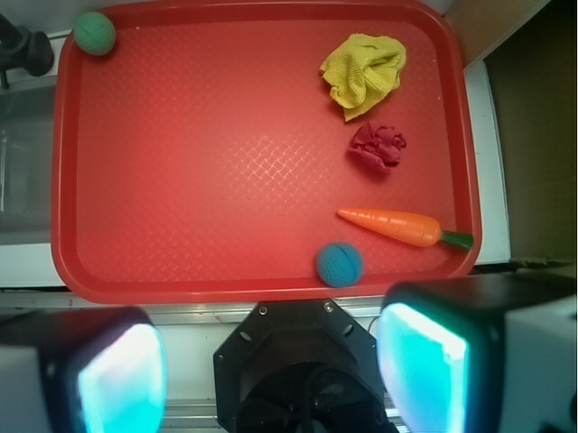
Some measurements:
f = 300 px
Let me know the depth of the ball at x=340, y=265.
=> 24.7 centimetres
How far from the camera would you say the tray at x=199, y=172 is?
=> 28.3 centimetres
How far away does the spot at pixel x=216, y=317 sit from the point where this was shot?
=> 27.6 centimetres
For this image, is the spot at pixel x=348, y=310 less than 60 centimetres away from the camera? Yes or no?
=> Yes
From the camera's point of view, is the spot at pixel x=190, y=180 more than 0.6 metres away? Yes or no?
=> No
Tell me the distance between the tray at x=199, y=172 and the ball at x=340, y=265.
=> 15.5 centimetres
